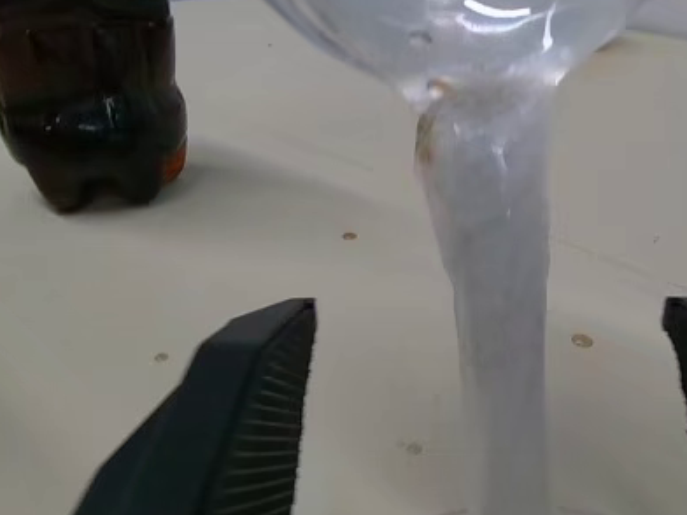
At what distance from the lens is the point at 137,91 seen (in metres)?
0.257

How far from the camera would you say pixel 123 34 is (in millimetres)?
249

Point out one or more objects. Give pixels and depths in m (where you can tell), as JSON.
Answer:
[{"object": "stem", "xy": [491, 274]}, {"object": "dark drink", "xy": [74, 79], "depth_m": 0.245}]

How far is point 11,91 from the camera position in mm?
246

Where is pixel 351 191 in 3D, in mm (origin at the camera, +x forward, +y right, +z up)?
(265, 4, 25)

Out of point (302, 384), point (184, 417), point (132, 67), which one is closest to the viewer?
point (184, 417)

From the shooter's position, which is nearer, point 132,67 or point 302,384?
point 302,384

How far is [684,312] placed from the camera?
8.7 centimetres

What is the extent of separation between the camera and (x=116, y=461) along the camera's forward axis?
2.57 inches

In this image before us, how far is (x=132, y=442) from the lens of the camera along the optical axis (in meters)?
0.067

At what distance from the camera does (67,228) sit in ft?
0.794

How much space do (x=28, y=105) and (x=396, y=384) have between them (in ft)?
0.565

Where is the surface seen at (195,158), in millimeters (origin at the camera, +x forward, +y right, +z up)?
(296, -61, 41)

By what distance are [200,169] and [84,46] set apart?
6.4 cm

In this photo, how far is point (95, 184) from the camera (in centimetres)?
26.0

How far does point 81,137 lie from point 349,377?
0.496 feet

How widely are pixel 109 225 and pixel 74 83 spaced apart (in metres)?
0.050
